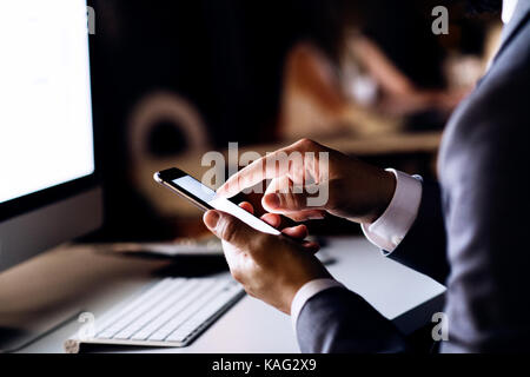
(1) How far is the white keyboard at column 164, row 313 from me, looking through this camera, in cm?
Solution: Around 96.7cm.
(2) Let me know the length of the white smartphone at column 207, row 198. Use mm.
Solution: 139mm.
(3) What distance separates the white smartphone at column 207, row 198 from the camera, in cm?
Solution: Looks like 95.8cm.
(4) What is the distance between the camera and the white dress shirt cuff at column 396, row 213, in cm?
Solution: Estimated at 101.1cm.
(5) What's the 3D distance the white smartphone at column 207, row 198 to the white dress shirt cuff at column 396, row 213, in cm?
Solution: approx 20.5cm
